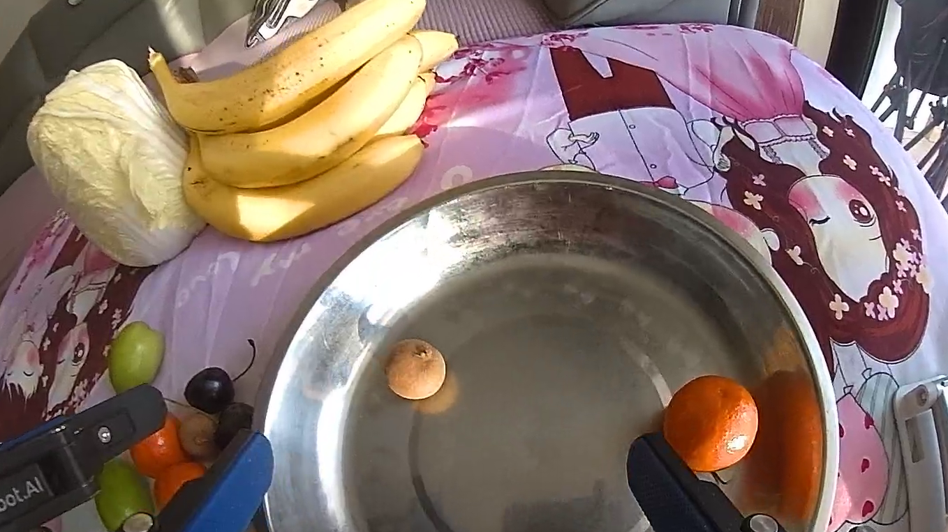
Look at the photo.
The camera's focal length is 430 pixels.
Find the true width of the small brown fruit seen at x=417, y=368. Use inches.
1.0 inches.
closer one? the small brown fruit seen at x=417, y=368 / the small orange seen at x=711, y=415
The small orange.
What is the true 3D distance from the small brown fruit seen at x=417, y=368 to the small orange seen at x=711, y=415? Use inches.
4.6 inches.
